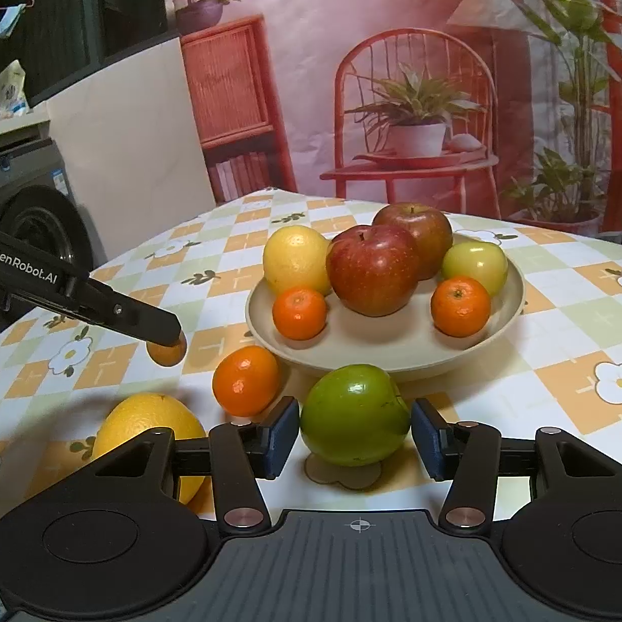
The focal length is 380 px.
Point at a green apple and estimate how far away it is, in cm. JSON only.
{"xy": [354, 414], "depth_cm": 13.3}
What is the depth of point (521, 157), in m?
0.874
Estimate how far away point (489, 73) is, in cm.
74.5
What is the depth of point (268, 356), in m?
0.202
